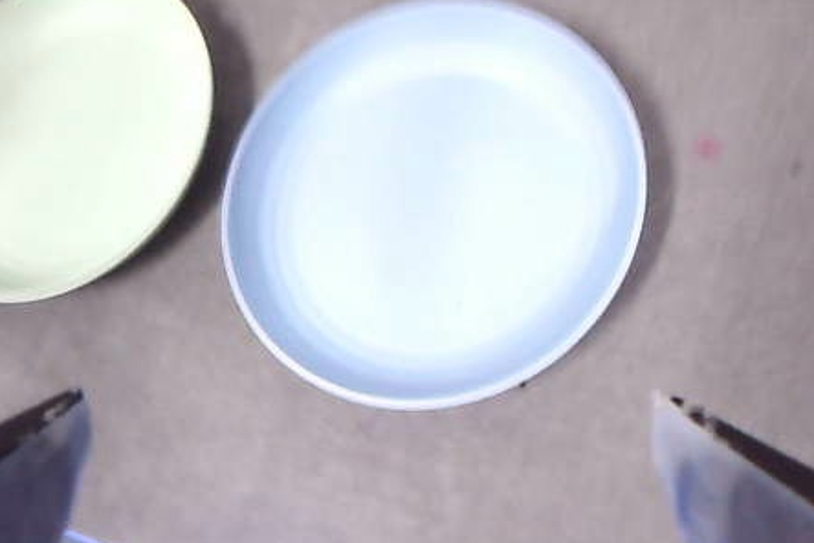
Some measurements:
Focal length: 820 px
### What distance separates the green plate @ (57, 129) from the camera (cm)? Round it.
48 centimeters

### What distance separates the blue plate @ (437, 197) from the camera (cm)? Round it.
40 centimeters

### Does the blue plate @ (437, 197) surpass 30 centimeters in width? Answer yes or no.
no

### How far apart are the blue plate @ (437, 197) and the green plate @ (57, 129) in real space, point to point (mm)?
237 millimeters

